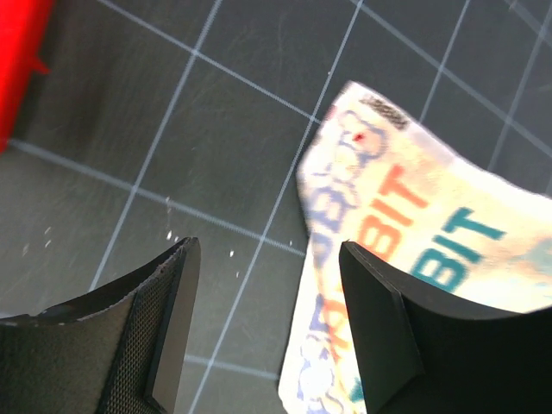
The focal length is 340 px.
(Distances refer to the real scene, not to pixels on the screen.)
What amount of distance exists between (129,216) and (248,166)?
0.311ft

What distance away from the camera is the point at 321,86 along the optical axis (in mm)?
282

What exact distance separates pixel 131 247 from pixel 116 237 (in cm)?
1.2

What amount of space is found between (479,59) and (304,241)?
10.33 inches

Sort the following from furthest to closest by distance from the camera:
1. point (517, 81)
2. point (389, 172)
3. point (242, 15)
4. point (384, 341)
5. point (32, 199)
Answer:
point (517, 81)
point (389, 172)
point (242, 15)
point (32, 199)
point (384, 341)

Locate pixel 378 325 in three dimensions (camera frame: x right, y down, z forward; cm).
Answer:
(3.0, 3.4, 9.9)

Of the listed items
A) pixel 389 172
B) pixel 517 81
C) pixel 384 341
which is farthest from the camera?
pixel 517 81

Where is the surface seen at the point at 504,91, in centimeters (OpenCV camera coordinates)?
(24.5, -12.6, 35.9)

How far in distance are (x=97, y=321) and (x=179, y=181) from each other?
0.190 m

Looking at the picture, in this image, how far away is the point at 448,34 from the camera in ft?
1.066

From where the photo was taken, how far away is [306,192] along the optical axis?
284 millimetres

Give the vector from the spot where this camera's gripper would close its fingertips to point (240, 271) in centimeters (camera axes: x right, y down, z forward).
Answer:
(-2.6, 3.2, 12.3)

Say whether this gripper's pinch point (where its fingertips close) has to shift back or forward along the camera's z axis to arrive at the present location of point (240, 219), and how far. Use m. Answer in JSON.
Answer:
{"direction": "forward", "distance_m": 0.119}

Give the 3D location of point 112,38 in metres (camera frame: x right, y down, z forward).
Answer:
(-0.110, -0.114, 0.224)

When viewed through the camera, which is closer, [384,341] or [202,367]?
[384,341]

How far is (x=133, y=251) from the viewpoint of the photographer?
24.2 centimetres

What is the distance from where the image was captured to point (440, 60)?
324 millimetres

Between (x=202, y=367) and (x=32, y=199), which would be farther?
(x=202, y=367)

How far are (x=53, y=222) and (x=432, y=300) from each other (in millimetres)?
234

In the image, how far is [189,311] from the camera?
0.136m

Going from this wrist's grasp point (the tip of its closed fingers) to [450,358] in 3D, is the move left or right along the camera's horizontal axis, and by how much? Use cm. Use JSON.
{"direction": "right", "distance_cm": 3.4}

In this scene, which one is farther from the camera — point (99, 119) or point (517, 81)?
point (517, 81)

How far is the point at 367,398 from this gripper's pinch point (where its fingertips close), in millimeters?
68

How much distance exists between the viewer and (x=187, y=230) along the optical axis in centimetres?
25.4

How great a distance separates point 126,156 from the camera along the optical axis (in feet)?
0.769

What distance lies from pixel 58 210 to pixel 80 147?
44 millimetres

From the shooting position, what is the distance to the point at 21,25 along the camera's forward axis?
5.63 inches
